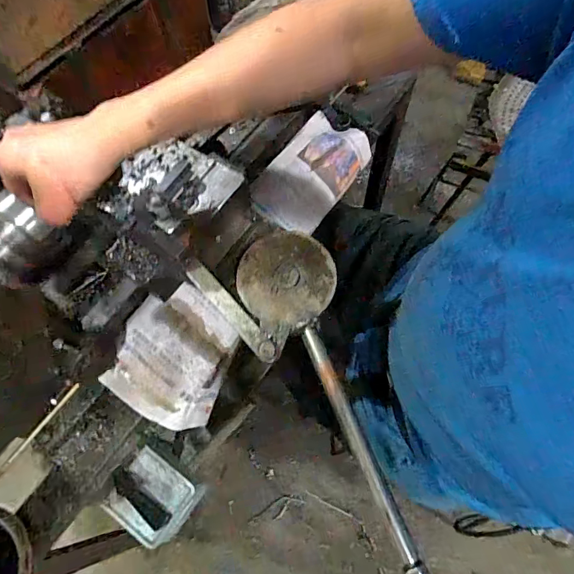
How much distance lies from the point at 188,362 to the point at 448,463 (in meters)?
0.339

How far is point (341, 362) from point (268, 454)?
2.451 feet

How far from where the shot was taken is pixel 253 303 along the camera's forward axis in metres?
0.417

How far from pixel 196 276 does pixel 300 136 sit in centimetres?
35.5

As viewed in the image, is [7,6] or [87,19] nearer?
[7,6]

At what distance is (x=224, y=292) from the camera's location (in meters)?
0.418

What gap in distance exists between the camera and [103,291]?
18.68 inches

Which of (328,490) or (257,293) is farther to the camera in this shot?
(328,490)

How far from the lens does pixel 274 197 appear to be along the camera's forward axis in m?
0.649

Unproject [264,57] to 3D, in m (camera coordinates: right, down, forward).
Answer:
(-0.017, -0.178, 0.322)

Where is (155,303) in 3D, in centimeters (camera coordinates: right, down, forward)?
(-17.4, 2.1, 55.6)

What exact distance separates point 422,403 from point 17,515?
0.477 m

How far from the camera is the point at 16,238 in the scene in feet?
1.252

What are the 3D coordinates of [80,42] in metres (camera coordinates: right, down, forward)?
(-0.289, -0.343, 0.580)

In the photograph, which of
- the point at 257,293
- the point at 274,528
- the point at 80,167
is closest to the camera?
the point at 80,167

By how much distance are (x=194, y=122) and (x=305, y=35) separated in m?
0.110

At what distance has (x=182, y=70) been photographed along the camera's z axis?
332 mm

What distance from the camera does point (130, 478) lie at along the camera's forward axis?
0.561 meters

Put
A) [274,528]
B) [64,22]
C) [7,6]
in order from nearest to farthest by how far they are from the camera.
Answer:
1. [7,6]
2. [64,22]
3. [274,528]

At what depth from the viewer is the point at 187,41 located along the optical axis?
2.232 ft

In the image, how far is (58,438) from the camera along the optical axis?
53.2cm

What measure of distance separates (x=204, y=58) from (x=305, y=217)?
0.351 m
